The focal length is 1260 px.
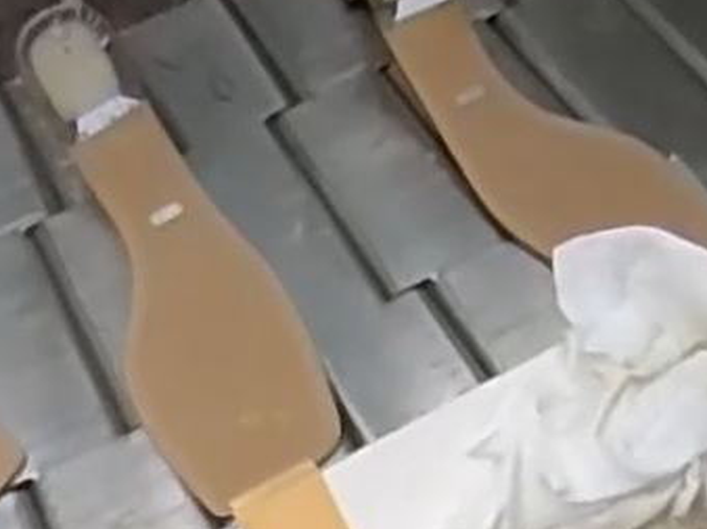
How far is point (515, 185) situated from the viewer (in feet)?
1.908

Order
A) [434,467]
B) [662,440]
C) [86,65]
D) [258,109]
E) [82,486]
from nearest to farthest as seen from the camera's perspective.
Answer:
1. [662,440]
2. [434,467]
3. [82,486]
4. [86,65]
5. [258,109]

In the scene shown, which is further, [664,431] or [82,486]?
[82,486]

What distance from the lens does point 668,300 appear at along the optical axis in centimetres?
45.9

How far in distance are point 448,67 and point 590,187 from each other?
0.301 ft

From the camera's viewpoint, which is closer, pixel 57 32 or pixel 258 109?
pixel 57 32

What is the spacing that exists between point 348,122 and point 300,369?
0.145 meters

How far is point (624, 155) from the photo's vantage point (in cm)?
57.4

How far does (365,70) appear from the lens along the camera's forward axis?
2.109 ft

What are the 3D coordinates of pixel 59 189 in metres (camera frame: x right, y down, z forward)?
(-0.142, -0.036, 0.613)

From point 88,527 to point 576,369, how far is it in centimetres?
20.4

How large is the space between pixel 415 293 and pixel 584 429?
0.500ft

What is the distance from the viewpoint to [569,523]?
41.2 cm

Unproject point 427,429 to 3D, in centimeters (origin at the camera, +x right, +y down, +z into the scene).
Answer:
(2.7, 6.0, 46.0)

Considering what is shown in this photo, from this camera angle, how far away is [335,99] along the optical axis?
633 mm

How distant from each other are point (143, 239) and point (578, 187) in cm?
19.8

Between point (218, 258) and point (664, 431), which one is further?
point (218, 258)

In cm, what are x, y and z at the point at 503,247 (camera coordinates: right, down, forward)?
(6.7, -0.7, 56.5)

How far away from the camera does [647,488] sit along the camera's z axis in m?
0.399

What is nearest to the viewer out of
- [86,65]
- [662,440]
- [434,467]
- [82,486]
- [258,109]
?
[662,440]

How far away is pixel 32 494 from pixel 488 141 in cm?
25.8

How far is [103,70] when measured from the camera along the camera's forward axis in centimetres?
57.5

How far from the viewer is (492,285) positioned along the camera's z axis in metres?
0.555
